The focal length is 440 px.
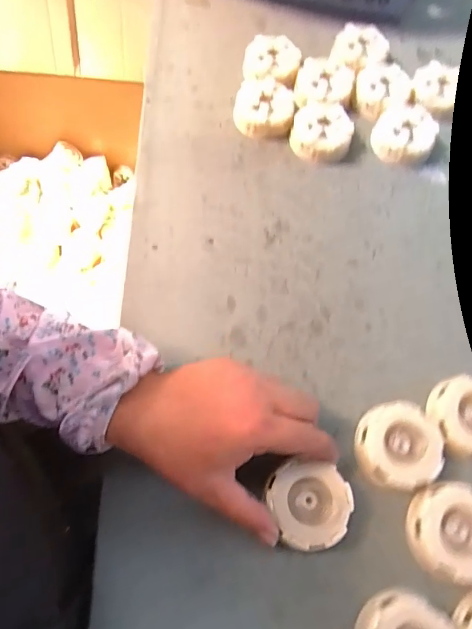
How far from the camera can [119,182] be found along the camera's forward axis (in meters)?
1.170

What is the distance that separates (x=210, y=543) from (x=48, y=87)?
96.3 centimetres

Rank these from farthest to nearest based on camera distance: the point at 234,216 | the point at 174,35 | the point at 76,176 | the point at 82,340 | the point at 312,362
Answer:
the point at 76,176
the point at 174,35
the point at 234,216
the point at 312,362
the point at 82,340

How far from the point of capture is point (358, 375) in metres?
0.373

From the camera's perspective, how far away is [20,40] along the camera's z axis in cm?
111.6

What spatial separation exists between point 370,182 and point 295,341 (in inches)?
7.56

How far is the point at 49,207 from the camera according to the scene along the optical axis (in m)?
1.046

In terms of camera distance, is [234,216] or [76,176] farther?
[76,176]

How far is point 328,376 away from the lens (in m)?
0.371

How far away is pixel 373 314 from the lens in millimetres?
396

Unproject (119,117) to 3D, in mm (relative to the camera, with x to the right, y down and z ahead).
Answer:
(-262, -445, 995)

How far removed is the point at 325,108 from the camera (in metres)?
0.461

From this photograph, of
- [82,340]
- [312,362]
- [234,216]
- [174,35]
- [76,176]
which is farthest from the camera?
[76,176]

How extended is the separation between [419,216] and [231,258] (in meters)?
0.192

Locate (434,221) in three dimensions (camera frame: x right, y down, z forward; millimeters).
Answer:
(197, -92, 438)

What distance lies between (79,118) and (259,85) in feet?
2.257

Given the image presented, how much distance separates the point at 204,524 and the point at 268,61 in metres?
0.471

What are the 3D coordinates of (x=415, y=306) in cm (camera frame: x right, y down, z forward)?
(16.2, -0.7, 39.8)

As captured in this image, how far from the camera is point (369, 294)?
0.404 m

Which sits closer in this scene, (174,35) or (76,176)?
(174,35)

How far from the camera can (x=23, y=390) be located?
0.292m

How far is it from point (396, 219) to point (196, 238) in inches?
7.70

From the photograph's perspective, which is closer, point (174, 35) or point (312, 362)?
point (312, 362)
